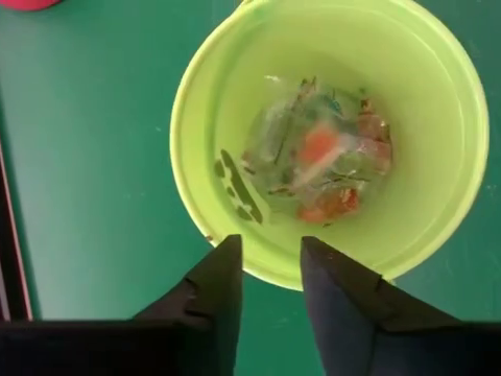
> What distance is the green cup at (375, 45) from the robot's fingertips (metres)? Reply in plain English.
Distance is 0.138 m.
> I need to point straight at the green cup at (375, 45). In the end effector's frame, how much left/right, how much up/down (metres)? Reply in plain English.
You'd move 0.062 m to the right and 0.068 m up.
